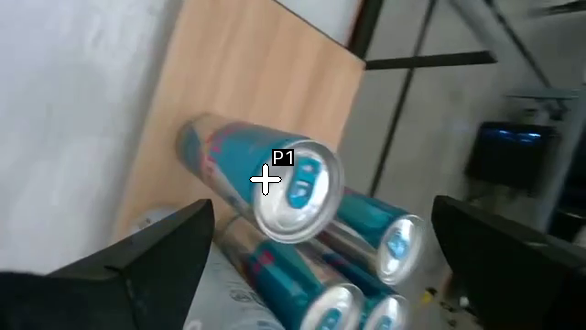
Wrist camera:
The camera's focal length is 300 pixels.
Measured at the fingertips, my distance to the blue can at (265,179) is 43 millimetres.
